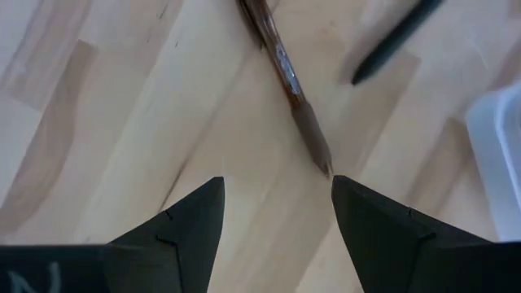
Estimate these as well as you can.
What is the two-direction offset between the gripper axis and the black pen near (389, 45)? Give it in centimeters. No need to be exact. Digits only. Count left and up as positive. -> [-6, 6]
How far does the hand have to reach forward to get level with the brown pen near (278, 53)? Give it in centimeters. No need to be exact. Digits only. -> 6
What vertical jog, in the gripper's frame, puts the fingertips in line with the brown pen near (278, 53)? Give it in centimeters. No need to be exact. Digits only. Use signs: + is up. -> 5
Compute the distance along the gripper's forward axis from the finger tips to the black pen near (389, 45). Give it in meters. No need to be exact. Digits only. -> 0.06
